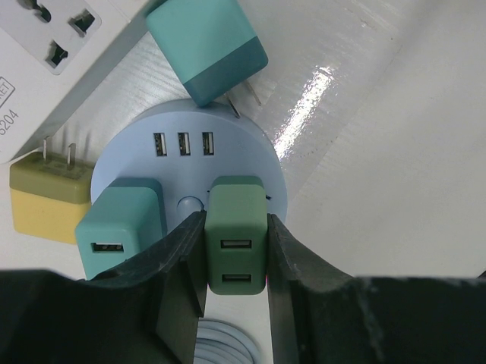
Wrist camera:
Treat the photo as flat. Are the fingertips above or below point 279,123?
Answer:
In the photo, the fingertips are below point 279,123.
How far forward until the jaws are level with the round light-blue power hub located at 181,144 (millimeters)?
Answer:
Something like 25 millimeters.
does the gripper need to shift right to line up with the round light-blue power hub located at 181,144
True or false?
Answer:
false
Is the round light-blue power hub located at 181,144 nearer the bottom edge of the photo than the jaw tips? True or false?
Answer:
False.
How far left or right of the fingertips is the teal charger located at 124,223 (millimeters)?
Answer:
46 millimeters to the left, more or less.
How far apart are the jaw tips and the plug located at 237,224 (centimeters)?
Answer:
Estimated at 3.1 centimeters.
